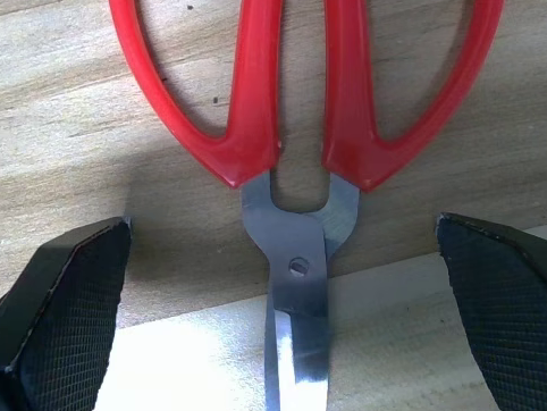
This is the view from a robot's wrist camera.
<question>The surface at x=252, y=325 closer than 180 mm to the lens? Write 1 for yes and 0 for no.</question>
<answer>1</answer>
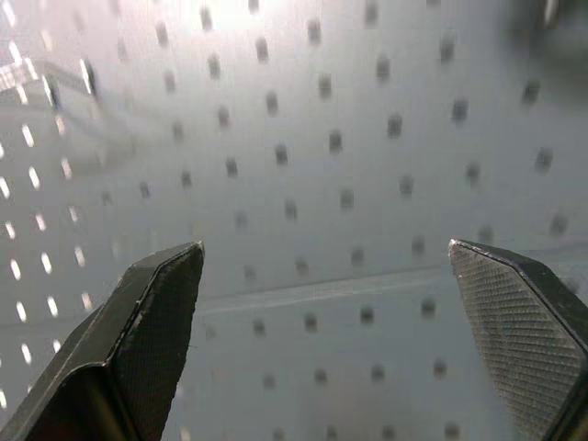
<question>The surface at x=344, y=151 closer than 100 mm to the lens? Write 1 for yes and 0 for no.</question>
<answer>0</answer>
